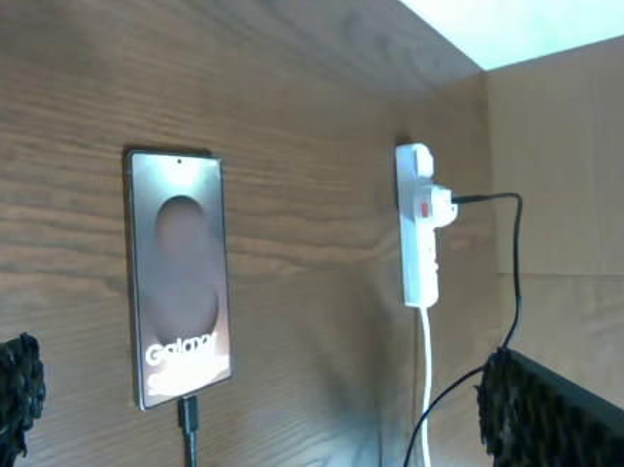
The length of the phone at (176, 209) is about 6.3 inches.
